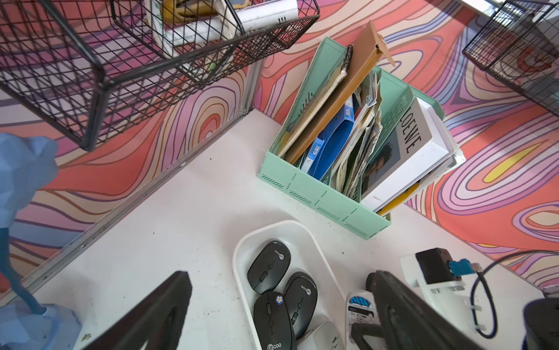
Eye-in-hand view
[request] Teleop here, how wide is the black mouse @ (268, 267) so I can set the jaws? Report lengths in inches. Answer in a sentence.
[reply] The width of the black mouse @ (268, 267) is 2 in.
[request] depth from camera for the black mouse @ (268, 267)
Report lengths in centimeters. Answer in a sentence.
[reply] The black mouse @ (268, 267) lies at roughly 35 cm from the camera.
